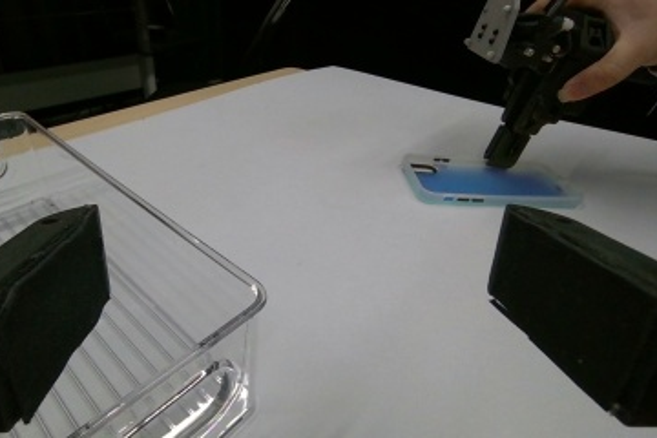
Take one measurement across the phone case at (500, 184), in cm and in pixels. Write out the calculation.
True span ≈ 15.2 cm
Edges: (408, 177), (576, 190)
Apparent span = sqrt((576 - 408)^2 + (190 - 177)^2) = 169 px
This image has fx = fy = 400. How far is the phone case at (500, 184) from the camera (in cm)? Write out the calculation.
Depth = focal length * true span / apparent span = 400 * 15.2 / 169 = 36.0 cm
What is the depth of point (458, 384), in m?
0.20
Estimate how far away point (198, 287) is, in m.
0.25
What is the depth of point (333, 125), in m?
0.48
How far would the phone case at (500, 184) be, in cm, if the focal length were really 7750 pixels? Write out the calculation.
Depth = focal length * true span / apparent span = 7750 * 15.2 / 169 = 697.0 cm
